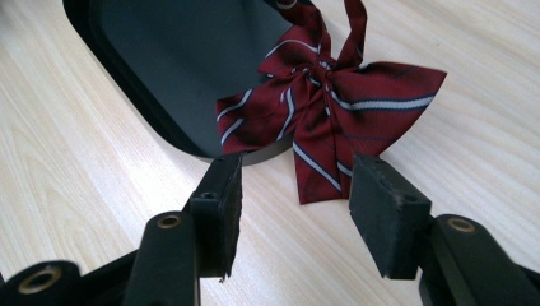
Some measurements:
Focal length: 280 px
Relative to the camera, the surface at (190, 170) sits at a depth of two hundred twenty-seven millimetres.
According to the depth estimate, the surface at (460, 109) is one hundred ninety-nine millimetres from the camera.
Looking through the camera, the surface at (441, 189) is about one hundred eighty-nine millimetres away.
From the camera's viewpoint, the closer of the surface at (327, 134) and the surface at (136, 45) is the surface at (327, 134).
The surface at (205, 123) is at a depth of two hundred thirty-four millimetres.
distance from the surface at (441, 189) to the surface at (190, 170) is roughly one hundred eighty-seven millimetres
